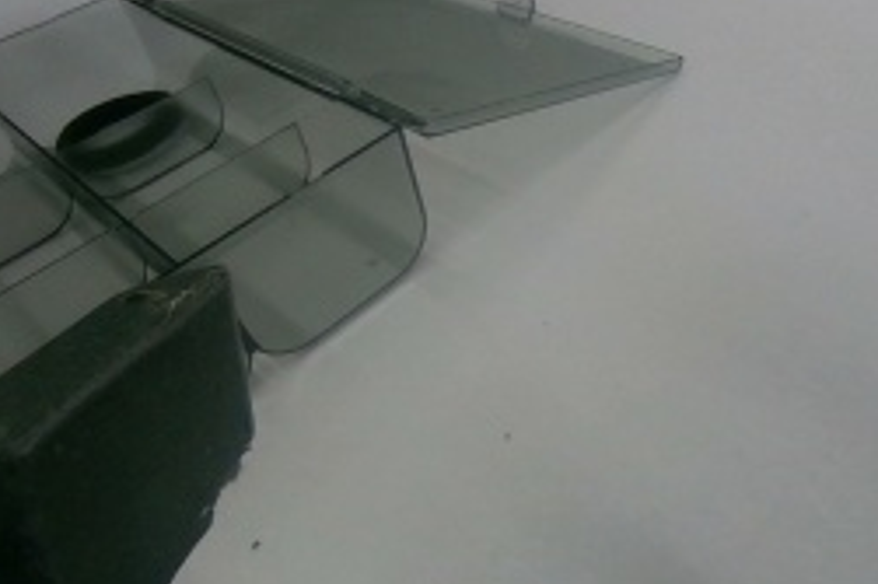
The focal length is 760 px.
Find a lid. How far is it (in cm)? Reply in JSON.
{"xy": [439, 57], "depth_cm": 31.3}
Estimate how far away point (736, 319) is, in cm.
19.7
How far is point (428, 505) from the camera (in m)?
0.17
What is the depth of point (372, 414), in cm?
18.8
